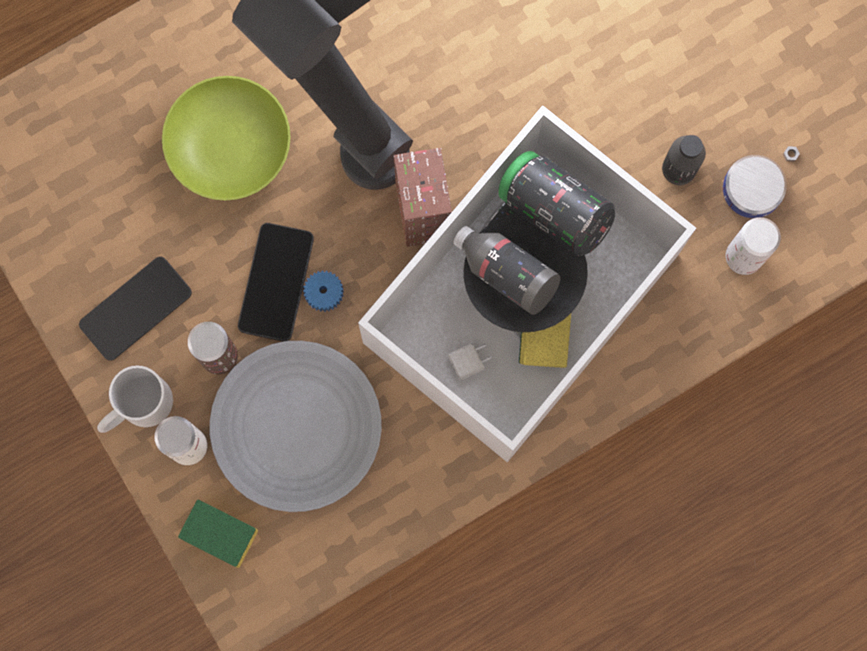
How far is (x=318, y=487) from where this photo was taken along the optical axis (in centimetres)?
244.0

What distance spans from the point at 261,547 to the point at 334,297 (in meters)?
0.357

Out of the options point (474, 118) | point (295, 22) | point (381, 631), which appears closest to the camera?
point (295, 22)

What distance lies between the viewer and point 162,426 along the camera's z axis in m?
2.331

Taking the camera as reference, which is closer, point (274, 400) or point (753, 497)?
point (274, 400)

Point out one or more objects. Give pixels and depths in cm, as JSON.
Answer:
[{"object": "can", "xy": [754, 186], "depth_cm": 248.7}]

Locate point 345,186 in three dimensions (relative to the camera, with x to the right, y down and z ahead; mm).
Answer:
(-124, -196, 2523)

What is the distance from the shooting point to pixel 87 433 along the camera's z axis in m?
3.240

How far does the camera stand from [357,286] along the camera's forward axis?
8.198 feet

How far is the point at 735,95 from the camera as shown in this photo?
2.546 metres

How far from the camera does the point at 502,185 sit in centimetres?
237.3

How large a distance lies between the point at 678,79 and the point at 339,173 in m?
0.503

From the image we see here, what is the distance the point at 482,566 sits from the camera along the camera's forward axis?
3.201 m

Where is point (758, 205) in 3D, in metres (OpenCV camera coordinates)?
(0.454, -0.168, 2.483)

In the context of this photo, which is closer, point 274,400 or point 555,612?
point 274,400

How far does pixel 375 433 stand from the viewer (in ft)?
8.015

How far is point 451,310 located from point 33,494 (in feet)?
3.595

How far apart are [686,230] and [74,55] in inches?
35.88
